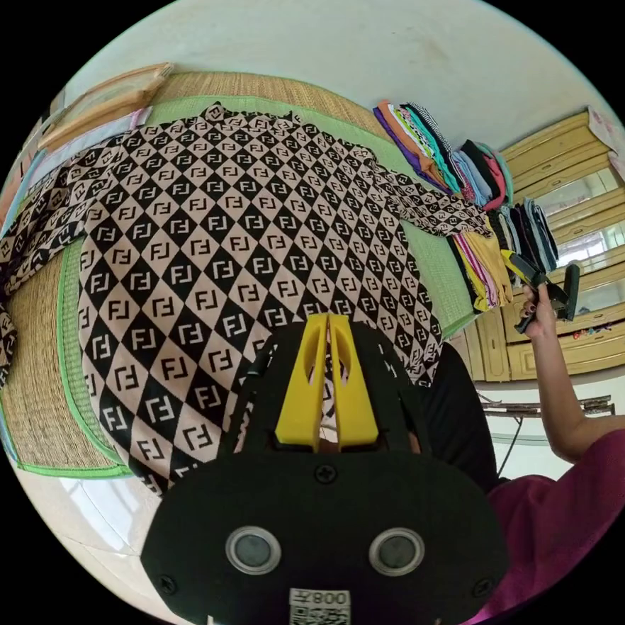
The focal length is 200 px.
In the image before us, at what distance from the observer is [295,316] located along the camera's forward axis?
271 millimetres

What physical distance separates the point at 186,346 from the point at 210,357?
31mm

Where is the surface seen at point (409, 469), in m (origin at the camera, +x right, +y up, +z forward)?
(0.027, -0.045, 0.042)

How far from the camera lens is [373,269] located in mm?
365

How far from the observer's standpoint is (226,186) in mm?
265

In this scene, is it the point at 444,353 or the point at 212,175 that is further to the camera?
the point at 444,353

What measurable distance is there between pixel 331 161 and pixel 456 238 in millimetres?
461

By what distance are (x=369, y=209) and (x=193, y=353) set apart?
0.42 meters

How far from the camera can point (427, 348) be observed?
1.231 feet

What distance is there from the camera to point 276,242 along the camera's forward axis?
0.930 ft

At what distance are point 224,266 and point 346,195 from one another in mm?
296

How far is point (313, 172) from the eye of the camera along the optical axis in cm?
35.2

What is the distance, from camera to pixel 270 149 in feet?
1.04

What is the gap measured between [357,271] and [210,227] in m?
0.24

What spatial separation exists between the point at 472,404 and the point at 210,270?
0.58 meters

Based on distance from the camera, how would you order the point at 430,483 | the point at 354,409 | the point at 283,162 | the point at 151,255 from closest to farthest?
the point at 430,483
the point at 354,409
the point at 151,255
the point at 283,162

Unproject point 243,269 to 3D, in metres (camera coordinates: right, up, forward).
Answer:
(-0.092, 0.057, 0.255)

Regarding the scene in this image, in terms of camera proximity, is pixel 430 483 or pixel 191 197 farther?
pixel 191 197

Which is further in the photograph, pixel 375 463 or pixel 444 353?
pixel 444 353

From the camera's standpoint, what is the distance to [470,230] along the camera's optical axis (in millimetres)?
516

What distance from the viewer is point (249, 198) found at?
278 millimetres

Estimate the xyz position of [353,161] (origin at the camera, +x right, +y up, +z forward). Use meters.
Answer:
(0.097, 0.385, 0.419)

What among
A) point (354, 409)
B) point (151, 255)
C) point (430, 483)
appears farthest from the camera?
point (151, 255)
